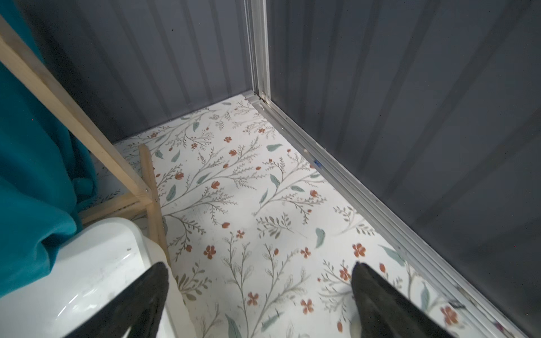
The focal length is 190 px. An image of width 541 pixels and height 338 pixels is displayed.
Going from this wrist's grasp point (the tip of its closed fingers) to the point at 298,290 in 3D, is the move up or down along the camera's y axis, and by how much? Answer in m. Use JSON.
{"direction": "down", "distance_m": 0.089}

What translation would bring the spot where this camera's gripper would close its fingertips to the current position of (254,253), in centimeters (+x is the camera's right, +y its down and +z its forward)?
(-1.2, 6.1, 16.3)

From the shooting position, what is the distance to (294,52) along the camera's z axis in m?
0.39

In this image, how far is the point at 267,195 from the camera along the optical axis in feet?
1.04

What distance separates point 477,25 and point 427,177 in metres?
0.16

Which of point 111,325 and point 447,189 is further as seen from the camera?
point 447,189

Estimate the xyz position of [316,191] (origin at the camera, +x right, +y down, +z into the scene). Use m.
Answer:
(0.089, 0.040, 0.315)

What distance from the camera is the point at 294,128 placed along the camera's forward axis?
476 millimetres

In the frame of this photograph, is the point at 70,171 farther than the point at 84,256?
Yes

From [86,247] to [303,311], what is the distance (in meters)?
0.26

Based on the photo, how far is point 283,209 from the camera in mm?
297

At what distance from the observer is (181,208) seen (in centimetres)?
31.1

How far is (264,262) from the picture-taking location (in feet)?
0.82

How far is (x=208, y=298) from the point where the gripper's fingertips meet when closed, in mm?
179

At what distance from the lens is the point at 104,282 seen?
235 millimetres

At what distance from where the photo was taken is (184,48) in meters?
0.42

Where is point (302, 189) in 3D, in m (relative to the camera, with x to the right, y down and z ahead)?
(0.067, 0.038, 0.318)

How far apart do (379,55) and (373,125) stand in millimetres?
90

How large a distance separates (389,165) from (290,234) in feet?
0.60

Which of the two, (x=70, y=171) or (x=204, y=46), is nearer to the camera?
(x=70, y=171)

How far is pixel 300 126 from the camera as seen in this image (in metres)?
0.48

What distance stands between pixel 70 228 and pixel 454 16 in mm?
418

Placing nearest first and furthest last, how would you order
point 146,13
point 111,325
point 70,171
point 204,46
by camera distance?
1. point 111,325
2. point 70,171
3. point 146,13
4. point 204,46

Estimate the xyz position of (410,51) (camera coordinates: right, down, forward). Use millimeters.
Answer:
(165, -119, 210)

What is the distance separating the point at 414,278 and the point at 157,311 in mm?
278

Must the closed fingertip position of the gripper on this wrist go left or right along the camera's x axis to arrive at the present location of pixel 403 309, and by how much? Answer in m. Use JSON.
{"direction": "right", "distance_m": 0.047}

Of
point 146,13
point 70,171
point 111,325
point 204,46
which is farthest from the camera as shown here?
point 204,46
